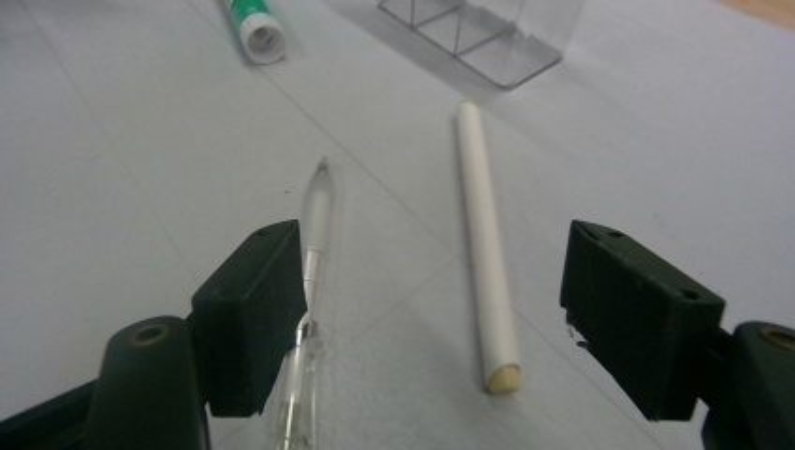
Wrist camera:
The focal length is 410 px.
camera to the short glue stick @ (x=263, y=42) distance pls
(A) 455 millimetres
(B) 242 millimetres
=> B
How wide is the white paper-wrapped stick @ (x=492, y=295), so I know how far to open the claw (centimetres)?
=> 1.3 centimetres
